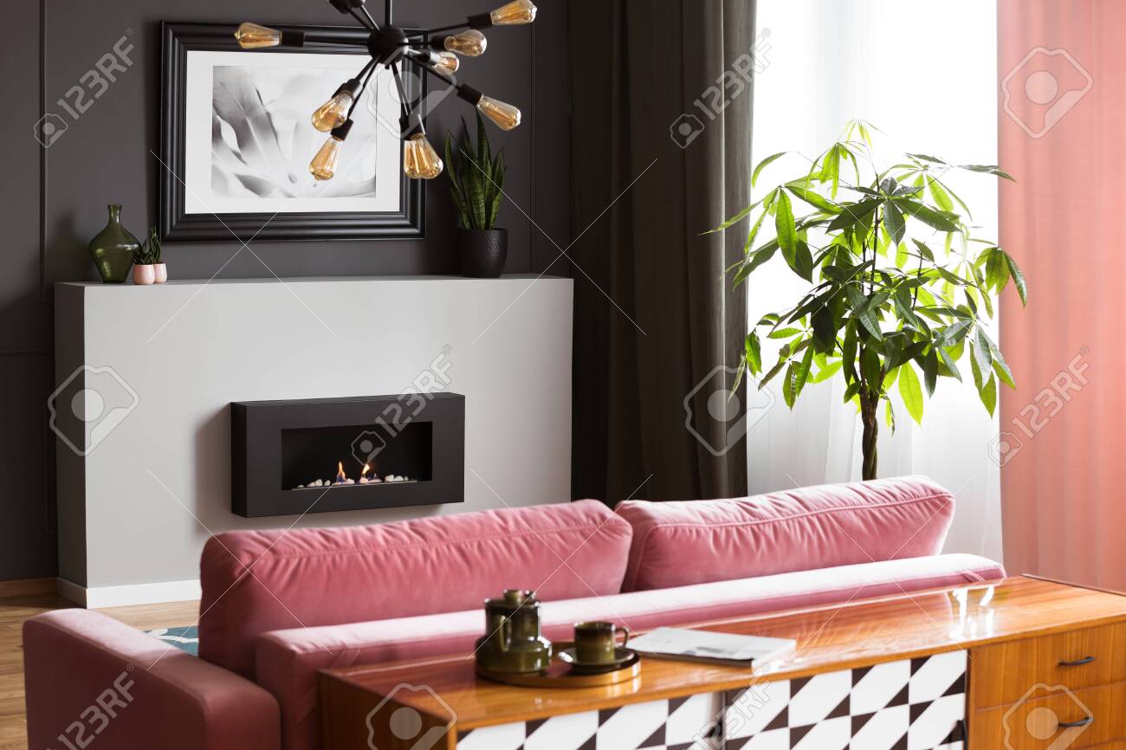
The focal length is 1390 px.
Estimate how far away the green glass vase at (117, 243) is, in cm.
537.5
